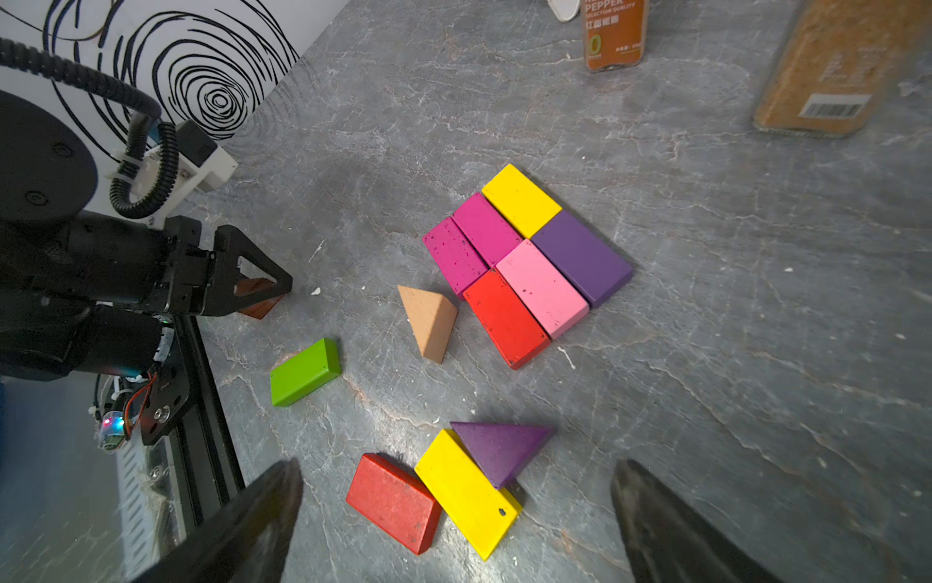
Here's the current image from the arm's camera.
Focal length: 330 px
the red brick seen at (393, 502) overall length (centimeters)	6.2
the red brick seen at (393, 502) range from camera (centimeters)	20.0
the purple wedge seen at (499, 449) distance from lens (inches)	6.8
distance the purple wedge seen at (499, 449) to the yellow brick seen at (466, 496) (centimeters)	3.6
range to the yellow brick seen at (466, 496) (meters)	0.185
